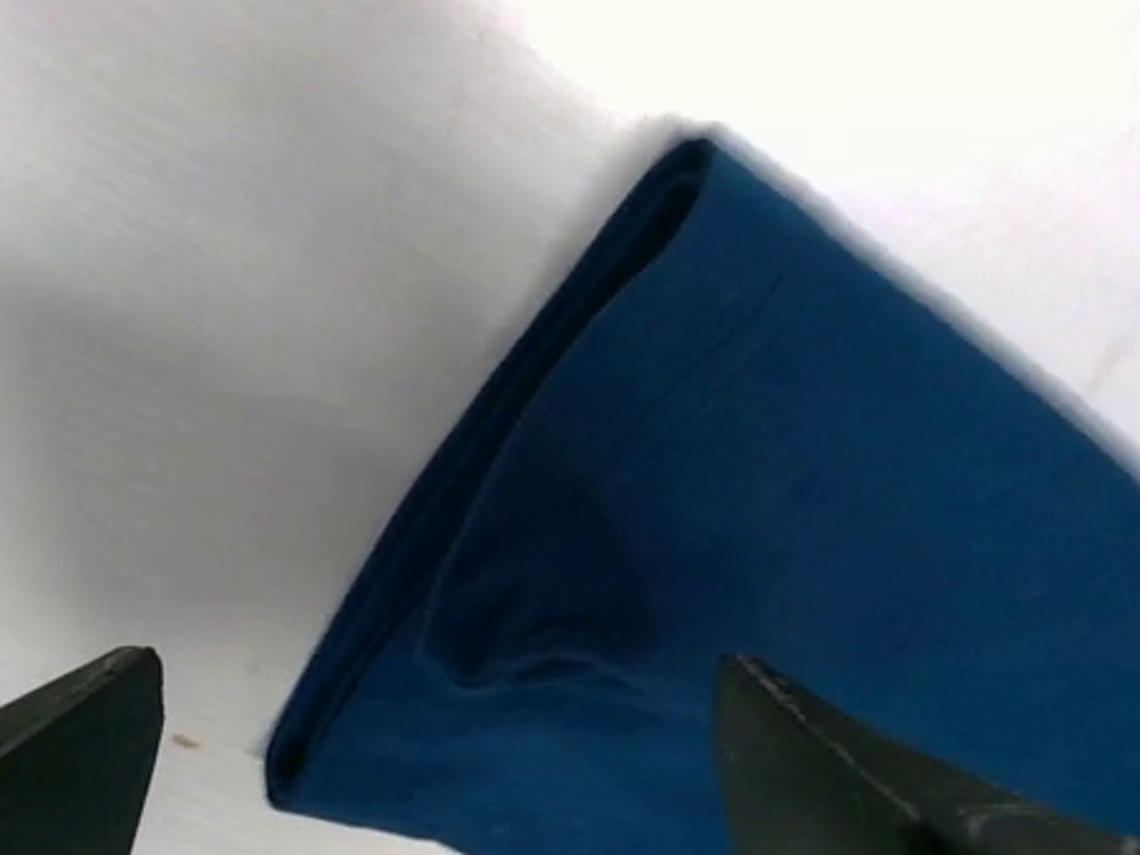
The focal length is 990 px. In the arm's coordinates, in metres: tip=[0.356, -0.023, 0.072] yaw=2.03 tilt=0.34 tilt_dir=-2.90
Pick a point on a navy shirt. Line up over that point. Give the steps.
Navy shirt: at (763, 582)
Going straight down, the gripper lands at: (420, 501)
Offset right in the image ≈ 0.072 m
Offset up in the image ≈ -0.022 m
Image right, in the arm's axes = (cos(yaw), sin(yaw)) = (cos(2.03), sin(2.03)) = (-0.443, 0.896)
Image up, in the arm's axes = (-sin(yaw), cos(yaw)) = (-0.896, -0.443)
Move = offset right · image right + offset up · image up = 0.072 · (-0.443, 0.896) + (-0.022) · (-0.896, -0.443) = (-0.012, 0.074) m
New position = tip + move = (0.356, -0.023) + (-0.012, 0.074) = (0.344, 0.051) m
Distance to move = √((-0.012)² + 0.074²) = 0.075 m
Already lined up (within 0.02 m)? 0.075 ≥ 0.02, so no
